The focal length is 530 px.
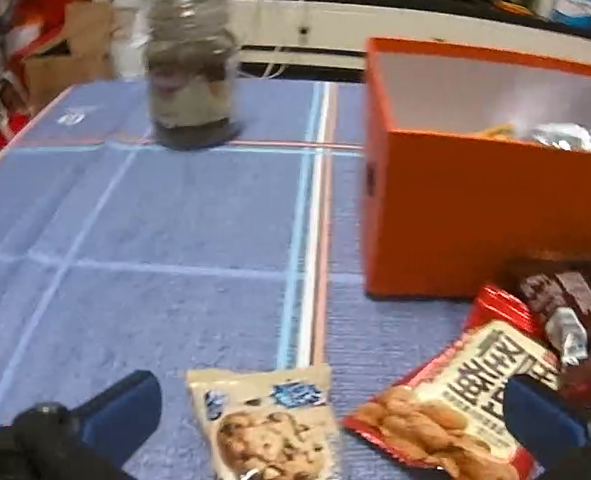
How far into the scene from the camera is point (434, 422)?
0.699 ft

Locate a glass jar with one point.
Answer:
[191,67]

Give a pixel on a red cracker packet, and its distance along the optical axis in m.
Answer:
[462, 416], 0.212 m

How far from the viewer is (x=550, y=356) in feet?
0.725

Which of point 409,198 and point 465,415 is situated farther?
point 409,198

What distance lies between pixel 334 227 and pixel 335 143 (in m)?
0.121

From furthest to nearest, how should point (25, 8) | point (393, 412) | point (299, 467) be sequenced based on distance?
point (25, 8), point (393, 412), point (299, 467)

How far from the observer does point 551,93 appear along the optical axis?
14.97 inches

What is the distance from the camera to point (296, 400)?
232mm

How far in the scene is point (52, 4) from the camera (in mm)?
1521

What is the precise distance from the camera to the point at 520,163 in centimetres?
23.8

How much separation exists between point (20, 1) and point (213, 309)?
5.100 ft

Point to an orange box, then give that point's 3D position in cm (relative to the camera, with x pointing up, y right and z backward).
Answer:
[556, 203], at (2.0, 13.5, -25.1)

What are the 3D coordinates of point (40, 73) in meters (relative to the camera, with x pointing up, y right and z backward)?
(0.468, -0.726, -1.323)

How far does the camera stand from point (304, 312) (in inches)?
11.57

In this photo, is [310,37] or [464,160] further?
[310,37]

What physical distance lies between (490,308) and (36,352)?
0.246 meters

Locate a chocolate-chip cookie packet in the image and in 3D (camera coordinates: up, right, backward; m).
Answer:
[269, 442], at (-0.082, -0.012, -0.205)

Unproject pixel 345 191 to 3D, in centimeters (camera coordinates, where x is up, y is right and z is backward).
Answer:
(3.7, 3.7, -39.3)

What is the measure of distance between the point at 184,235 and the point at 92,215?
3.08 inches

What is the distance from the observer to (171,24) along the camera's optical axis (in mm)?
390
